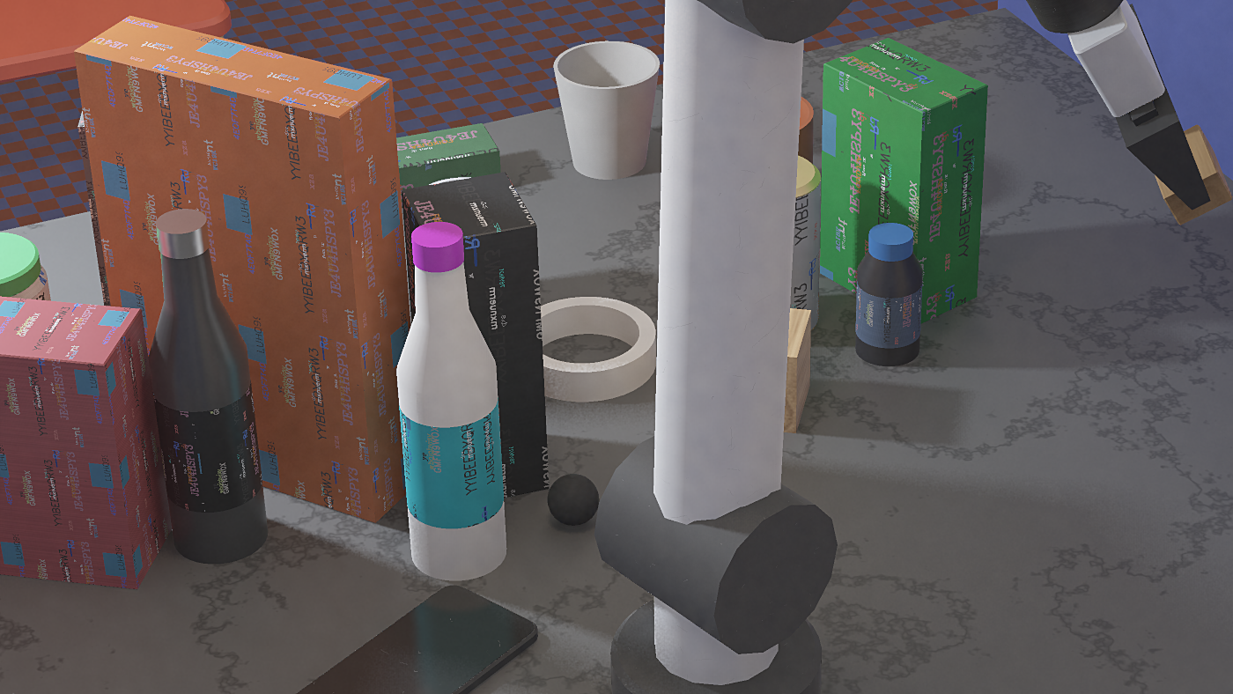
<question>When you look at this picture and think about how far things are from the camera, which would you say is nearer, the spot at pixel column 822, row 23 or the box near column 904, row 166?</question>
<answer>the spot at pixel column 822, row 23</answer>
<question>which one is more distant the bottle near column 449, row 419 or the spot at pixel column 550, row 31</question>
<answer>the spot at pixel column 550, row 31</answer>
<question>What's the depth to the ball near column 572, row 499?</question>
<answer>approximately 5.7 feet</answer>
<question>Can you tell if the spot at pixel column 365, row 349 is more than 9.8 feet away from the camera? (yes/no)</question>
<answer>no</answer>
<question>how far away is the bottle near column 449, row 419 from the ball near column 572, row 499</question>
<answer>approximately 0.4 feet</answer>
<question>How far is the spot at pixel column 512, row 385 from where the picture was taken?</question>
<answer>approximately 5.7 feet</answer>
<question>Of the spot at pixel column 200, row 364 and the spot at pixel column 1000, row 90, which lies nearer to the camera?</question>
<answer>the spot at pixel column 200, row 364</answer>
